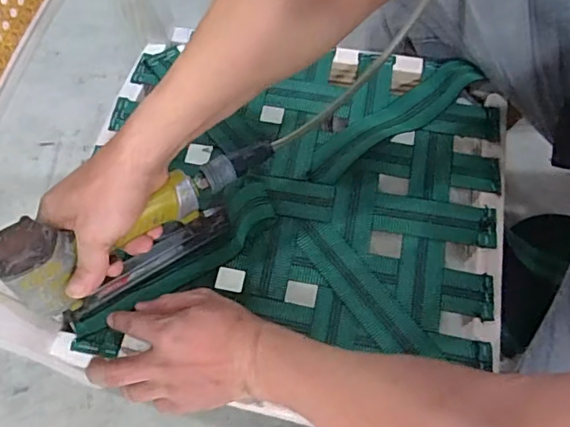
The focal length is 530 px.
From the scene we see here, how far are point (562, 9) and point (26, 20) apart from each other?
1.677ft

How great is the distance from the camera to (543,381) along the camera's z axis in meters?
0.312

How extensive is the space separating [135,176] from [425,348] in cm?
31.7

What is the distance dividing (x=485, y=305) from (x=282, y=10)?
351mm

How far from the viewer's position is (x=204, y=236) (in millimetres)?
536

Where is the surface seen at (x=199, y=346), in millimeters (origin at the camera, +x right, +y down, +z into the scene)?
(-73, 114, 455)

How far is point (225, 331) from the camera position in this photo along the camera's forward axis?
46.1 cm

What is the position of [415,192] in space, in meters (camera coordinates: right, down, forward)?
(0.144, -0.024, 0.583)

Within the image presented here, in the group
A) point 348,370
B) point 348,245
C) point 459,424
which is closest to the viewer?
point 459,424

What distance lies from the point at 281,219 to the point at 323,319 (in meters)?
0.115

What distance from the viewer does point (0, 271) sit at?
0.396 metres

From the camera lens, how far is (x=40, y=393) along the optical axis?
901 mm

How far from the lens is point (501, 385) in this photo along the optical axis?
1.065 ft

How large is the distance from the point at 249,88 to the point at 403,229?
0.246 m

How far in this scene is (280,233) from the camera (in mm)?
565

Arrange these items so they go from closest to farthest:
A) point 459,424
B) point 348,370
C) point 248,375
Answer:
point 459,424 < point 348,370 < point 248,375

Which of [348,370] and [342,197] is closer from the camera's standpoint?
[348,370]

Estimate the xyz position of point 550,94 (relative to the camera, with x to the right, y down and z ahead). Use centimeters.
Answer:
(28.1, -12.6, 55.5)

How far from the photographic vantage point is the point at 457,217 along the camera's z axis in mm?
568

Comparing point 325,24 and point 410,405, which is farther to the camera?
point 325,24

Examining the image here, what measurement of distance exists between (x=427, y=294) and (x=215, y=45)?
0.324 meters

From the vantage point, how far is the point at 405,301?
53.6cm

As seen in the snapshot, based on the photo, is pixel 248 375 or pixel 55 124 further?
pixel 55 124
